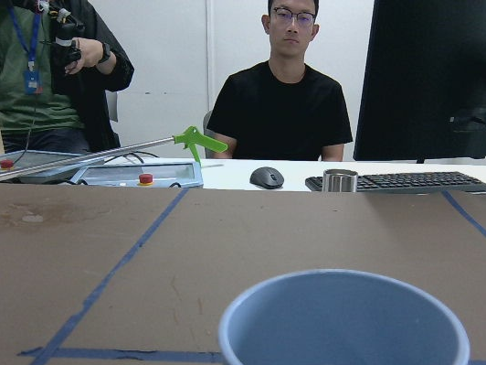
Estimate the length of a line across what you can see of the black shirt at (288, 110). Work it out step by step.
Real size ≈ 48.9 cm
Endpoints: (214, 110), (346, 110)
Apparent size = 346 − 214 = 132 px
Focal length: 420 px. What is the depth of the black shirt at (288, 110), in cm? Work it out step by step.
Distance = focal length × real size / apparent size = 420 × 48.9 / 132 = 155.6 cm
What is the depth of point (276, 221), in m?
0.531
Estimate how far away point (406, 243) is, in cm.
47.3
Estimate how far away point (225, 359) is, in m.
0.135
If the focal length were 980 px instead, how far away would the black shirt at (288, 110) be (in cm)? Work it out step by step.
Distance = focal length × real size / apparent size = 980 × 48.9 / 132 = 363.0 cm
